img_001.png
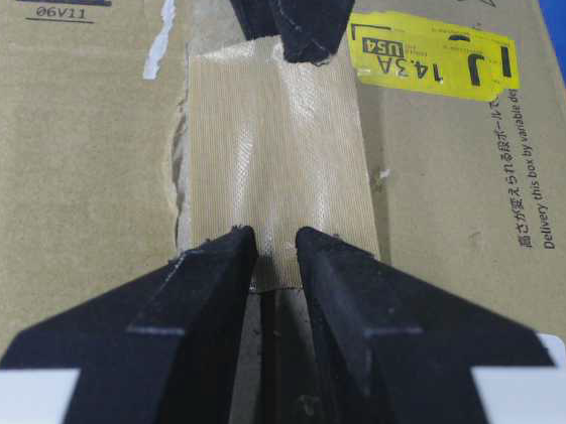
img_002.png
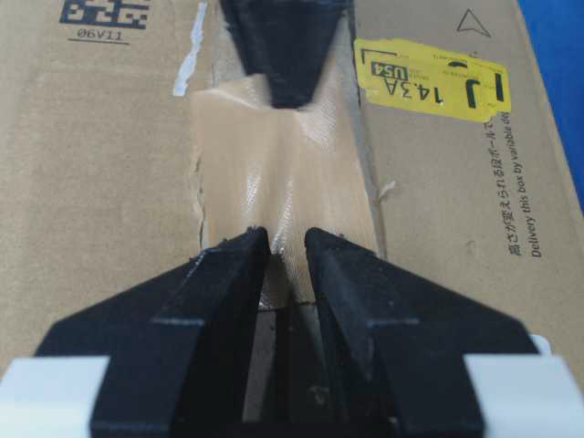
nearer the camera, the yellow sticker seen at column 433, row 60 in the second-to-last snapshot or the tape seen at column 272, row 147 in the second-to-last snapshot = the tape
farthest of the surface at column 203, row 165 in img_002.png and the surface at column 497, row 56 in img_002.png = the surface at column 497, row 56 in img_002.png
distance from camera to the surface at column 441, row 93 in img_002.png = 218 millimetres
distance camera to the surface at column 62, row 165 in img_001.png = 184 millimetres
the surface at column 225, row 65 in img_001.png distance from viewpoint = 198 millimetres
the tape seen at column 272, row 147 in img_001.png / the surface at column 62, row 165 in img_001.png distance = 60 millimetres
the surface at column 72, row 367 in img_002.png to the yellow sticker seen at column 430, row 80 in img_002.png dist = 176 millimetres
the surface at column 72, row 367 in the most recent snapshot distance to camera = 83 millimetres
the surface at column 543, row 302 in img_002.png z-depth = 183 millimetres
